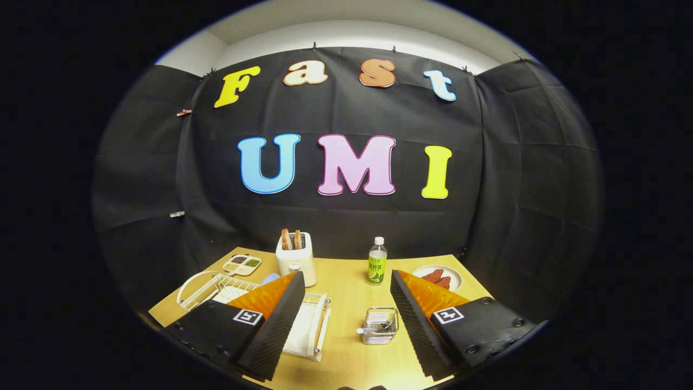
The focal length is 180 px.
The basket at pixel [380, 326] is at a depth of 329 millimetres.
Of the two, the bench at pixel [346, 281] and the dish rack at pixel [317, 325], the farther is the bench.
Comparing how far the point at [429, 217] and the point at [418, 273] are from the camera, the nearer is the point at [418, 273].
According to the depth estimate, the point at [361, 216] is 811 millimetres from the camera.
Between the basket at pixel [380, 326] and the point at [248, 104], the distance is 1164 millimetres.
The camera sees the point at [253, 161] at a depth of 721 millimetres.
